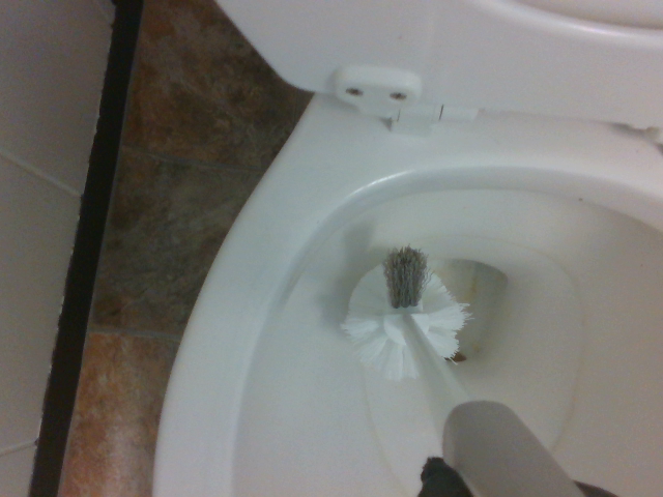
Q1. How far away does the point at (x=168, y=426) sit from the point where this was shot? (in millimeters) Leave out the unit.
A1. 285

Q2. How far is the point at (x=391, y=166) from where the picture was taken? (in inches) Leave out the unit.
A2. 12.5

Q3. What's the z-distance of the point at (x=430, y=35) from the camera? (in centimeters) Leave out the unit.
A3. 24.5

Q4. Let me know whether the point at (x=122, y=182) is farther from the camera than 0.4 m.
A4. Yes

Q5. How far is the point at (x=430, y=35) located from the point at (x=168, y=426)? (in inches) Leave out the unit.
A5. 8.0

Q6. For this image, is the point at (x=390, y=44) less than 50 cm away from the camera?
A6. Yes

